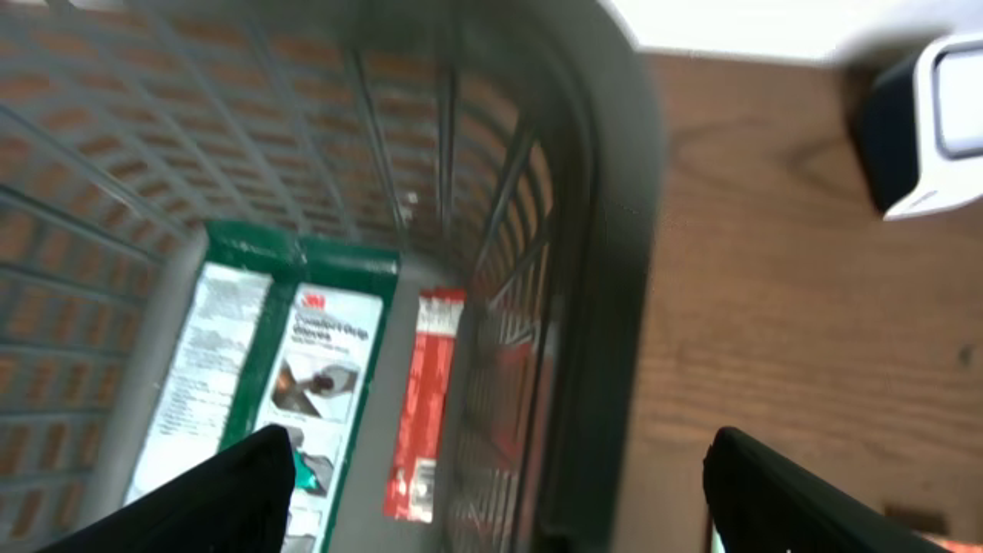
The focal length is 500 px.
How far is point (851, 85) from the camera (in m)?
0.469
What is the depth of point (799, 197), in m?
0.440
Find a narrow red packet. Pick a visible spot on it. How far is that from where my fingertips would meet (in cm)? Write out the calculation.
Where the fingertips would meet: pixel (489, 454), depth ≈ 9.5 cm
Narrow red packet: pixel (407, 506), depth ≈ 33.3 cm
Ahead = object depth − fingertip depth = 33.3 − 9.5 = 23.8 cm
Right of the fingertips ≈ -5.8 cm
Down from the fingertips ≈ 12.0 cm
Total distance = √(ahead² + right² + down²) = √(23.8² + (-5.8)² + 12.0²) = 27.3 cm
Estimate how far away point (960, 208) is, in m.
0.445
